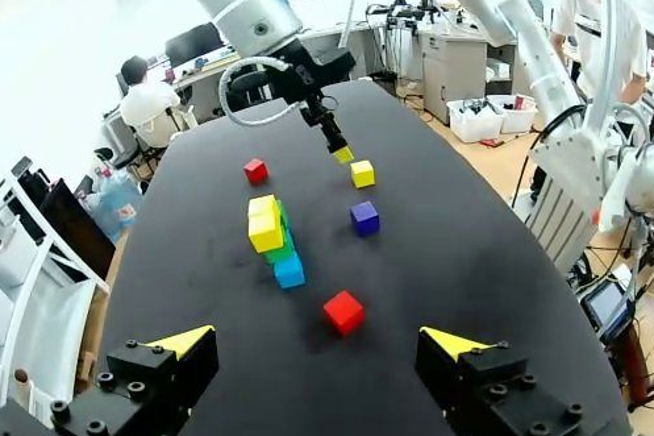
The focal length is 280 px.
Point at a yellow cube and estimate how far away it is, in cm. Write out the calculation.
Position in the image: (266, 236)
Opposite edges: (261, 214), (270, 249)
Size in the image = √((270 - 261)² + (249 - 214)²) = 36 px
Physical size ≈ 4.1 cm
Depth = focal length × physical size / size in the image = 280 × 4.1 / 36 = 31.9 cm
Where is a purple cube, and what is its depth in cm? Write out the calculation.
Position in the image: (365, 216)
Opposite edges: (360, 203), (370, 233)
Size in the image = √((370 - 360)² + (233 - 203)²) = 32 px
Physical size ≈ 4.2 cm
Depth = focal length × physical size / size in the image = 280 × 4.2 / 32 = 36.8 cm
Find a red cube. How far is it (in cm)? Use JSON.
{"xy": [345, 310], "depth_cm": 27.5}
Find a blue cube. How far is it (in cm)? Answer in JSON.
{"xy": [290, 275], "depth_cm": 32.5}
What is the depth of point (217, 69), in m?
2.045
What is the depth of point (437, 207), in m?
0.383
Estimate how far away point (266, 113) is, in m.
0.745
